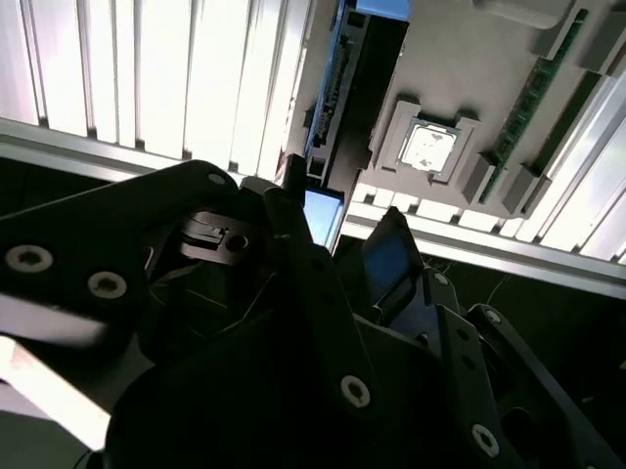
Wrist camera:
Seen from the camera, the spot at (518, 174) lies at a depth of 30.3 centimetres.
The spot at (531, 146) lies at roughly 29.5 centimetres from the camera.
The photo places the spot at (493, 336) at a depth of 11.2 centimetres.
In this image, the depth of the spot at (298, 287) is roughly 8.2 centimetres.
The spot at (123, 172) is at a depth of 33.0 centimetres.
